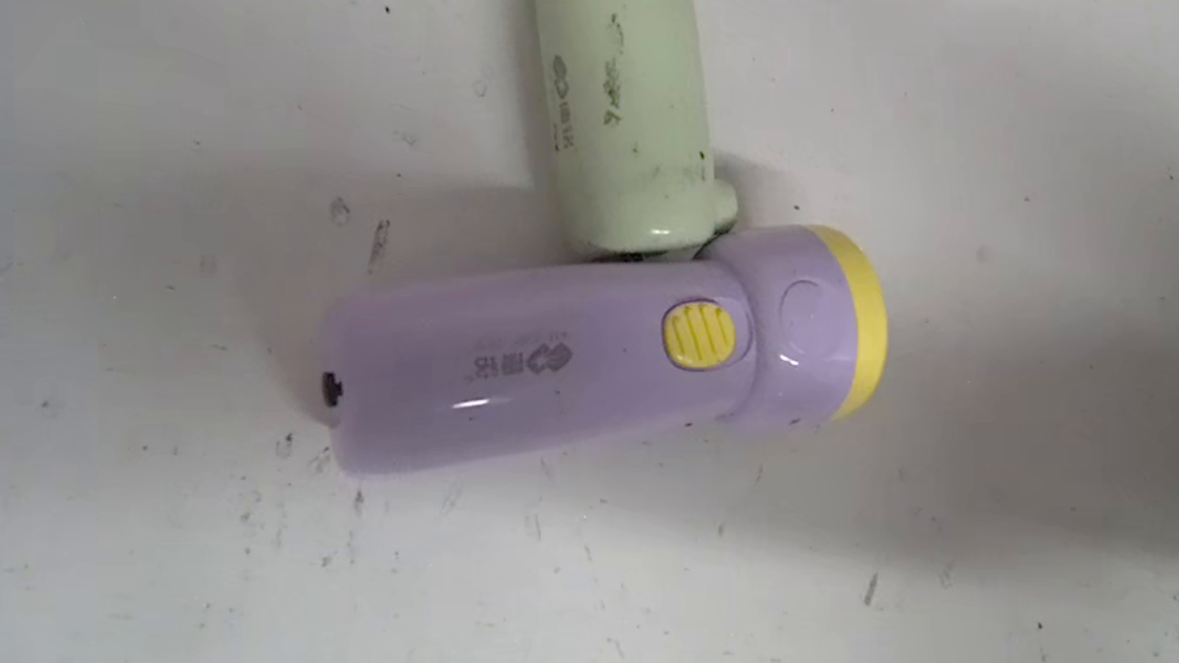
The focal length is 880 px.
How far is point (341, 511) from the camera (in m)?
0.185
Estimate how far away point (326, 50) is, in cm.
19.6
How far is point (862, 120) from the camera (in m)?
0.265
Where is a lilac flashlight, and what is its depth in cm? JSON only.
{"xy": [499, 364], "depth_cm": 16.4}
